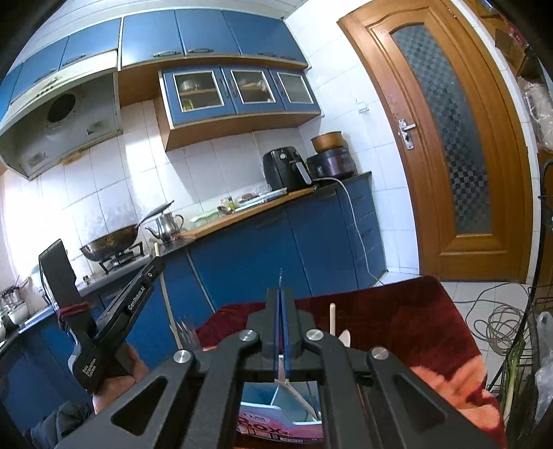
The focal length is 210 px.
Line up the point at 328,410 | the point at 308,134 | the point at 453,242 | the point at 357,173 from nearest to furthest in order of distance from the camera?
1. the point at 328,410
2. the point at 453,242
3. the point at 357,173
4. the point at 308,134

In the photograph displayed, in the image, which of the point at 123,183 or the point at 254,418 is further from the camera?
the point at 123,183

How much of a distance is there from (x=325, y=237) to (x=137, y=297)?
102.6 cm

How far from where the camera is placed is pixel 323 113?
138.3 cm

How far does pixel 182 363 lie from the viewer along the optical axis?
6.1cm

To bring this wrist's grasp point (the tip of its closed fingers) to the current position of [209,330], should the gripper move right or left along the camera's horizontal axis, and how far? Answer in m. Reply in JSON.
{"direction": "left", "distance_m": 0.166}

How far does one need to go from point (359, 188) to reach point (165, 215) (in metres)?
1.180

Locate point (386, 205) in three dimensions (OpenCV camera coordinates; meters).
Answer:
(0.763, -0.241, 1.331)

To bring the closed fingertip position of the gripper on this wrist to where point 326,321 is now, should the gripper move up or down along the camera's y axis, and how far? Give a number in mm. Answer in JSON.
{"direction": "down", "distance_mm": 121}

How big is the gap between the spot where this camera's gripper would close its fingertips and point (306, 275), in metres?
0.919

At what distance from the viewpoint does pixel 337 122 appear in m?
1.335

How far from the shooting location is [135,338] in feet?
1.928

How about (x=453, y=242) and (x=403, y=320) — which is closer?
(x=403, y=320)

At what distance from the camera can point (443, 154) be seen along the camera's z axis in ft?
2.688

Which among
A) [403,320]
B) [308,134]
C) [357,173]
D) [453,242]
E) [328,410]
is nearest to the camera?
[328,410]

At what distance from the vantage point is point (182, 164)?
45.24 inches

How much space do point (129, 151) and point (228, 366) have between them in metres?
1.365

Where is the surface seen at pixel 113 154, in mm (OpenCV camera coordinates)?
(-966, -503, 896)

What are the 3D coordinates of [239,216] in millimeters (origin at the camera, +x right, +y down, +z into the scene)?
(-139, -89, 780)

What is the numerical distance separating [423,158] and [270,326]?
1.270m

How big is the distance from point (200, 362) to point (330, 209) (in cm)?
111.8

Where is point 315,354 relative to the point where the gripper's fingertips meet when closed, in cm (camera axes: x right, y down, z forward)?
(1.4, 0.8, -5.7)

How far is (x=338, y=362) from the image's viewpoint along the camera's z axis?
0.205ft

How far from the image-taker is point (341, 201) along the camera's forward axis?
117.1 cm

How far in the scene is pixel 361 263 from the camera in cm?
130.0

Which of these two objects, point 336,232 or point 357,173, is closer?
point 336,232

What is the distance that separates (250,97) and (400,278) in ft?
5.208
